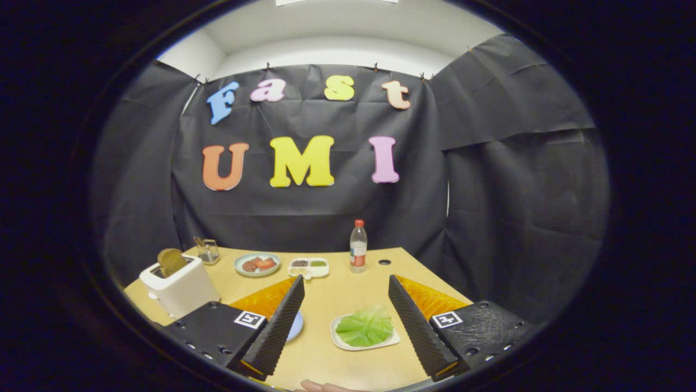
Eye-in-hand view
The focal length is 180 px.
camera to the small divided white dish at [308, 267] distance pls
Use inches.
Close to 24 inches.

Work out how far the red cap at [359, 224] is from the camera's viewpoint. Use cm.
Maybe 61 centimetres.

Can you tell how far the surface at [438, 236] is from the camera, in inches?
The surface at [438, 236] sits about 39 inches away.

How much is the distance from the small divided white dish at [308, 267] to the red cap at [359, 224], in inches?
I get 11 inches.

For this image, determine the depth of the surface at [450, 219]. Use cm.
It's about 95 centimetres away.

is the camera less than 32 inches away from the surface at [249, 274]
Yes.

